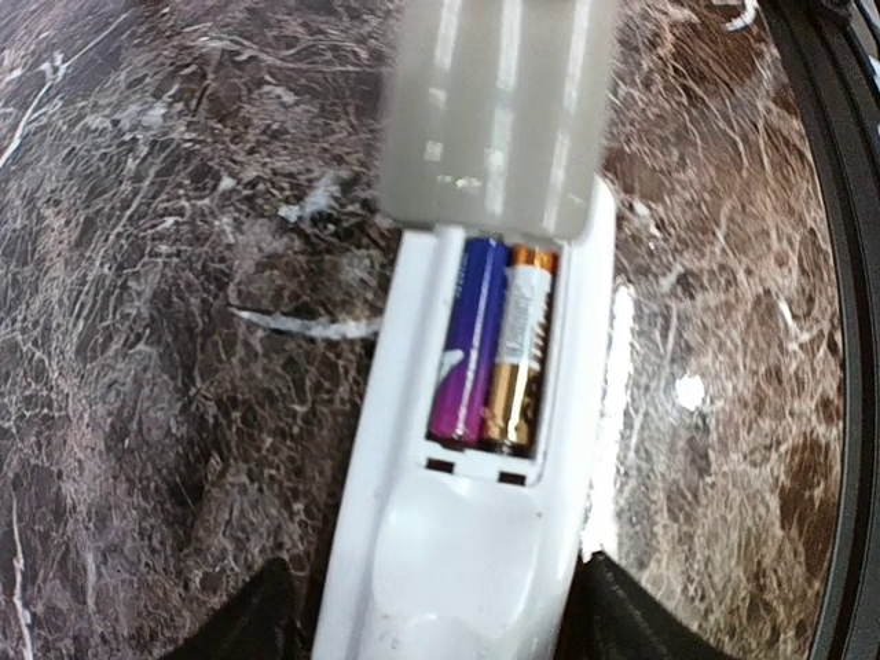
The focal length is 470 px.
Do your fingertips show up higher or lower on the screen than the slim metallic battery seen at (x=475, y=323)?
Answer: lower
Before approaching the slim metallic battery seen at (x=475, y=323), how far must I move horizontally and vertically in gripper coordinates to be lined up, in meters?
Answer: right by 0.007 m; up by 0.050 m
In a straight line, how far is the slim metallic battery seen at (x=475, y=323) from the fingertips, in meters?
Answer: 0.056 m
